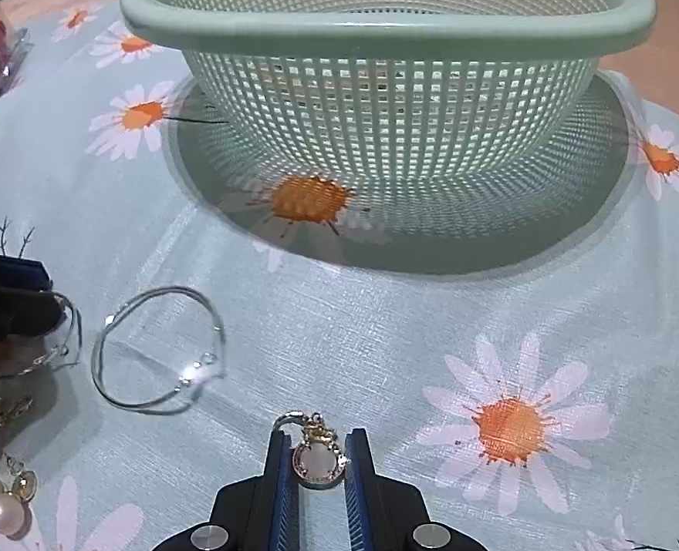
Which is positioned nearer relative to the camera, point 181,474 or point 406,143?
point 181,474

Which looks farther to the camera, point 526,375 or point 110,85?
point 110,85

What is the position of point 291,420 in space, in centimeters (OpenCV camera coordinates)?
(-1.2, 3.8, 11.9)

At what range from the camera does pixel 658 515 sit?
0.309 ft

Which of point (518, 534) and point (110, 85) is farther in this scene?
point (110, 85)

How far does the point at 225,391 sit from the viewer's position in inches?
4.91

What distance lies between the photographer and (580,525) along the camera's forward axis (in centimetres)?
9.6

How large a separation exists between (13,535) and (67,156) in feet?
0.560

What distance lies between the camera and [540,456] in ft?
0.361

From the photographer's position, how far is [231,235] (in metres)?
0.159

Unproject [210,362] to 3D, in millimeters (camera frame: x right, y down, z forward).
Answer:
(-37, 25, 131)

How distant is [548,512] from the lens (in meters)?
0.100

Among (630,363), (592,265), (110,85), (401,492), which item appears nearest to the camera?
(401,492)

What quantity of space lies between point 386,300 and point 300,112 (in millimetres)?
61

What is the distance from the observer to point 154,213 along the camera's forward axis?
16.8 cm

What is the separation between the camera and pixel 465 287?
0.469ft

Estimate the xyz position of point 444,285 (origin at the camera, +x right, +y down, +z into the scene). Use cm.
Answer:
(3.2, 0.3, 14.4)

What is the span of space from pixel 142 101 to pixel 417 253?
0.536ft

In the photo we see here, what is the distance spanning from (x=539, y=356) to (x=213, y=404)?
0.093 metres

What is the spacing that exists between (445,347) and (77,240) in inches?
5.47

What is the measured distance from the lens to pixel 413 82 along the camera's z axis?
0.112 m

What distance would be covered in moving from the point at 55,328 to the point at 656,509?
19.4 cm

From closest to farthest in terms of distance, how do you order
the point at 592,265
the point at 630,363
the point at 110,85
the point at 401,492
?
the point at 401,492 → the point at 630,363 → the point at 592,265 → the point at 110,85
